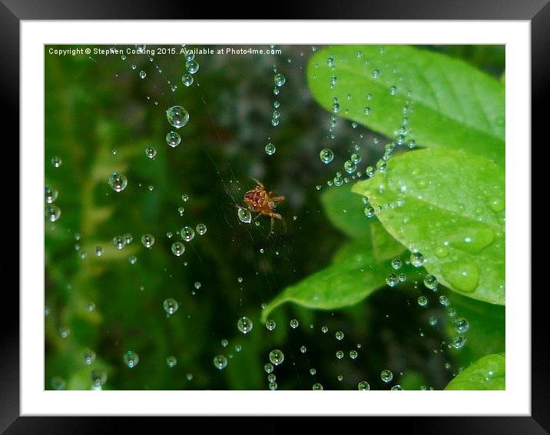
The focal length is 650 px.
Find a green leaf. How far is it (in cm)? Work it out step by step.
Location: (430, 101)
Endpoints: (309, 64), (504, 122)
Span in pixels = sqrt((504 - 309)**2 + (122 - 64)**2) = 203 px
Real span ~ 2.4 cm
Depth = focal length * real span / span in pixels = 650 * 2.4 / 203 = 7.7 cm
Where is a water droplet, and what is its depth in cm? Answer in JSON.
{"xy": [462, 275], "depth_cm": 6.6}
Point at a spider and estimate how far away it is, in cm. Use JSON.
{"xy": [263, 203], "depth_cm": 8.1}
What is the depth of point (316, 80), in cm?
8.1
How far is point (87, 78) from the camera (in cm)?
8.5
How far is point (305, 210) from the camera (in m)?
0.08
